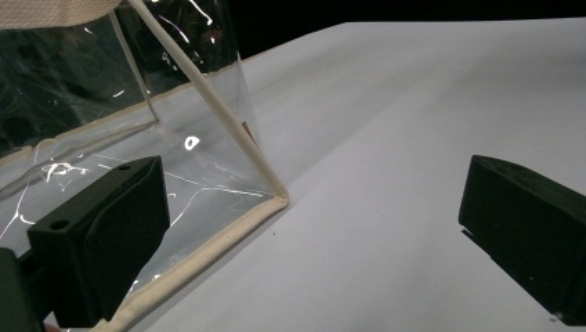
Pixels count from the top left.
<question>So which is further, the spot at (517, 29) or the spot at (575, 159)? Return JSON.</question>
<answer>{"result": "spot at (517, 29)"}</answer>
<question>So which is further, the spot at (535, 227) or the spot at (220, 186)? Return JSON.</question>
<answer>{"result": "spot at (220, 186)"}</answer>
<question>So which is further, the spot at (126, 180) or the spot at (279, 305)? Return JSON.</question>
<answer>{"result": "spot at (279, 305)"}</answer>
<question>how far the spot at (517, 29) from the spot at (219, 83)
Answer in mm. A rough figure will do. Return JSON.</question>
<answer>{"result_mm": 485}</answer>
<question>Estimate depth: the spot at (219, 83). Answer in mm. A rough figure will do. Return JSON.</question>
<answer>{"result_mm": 459}</answer>
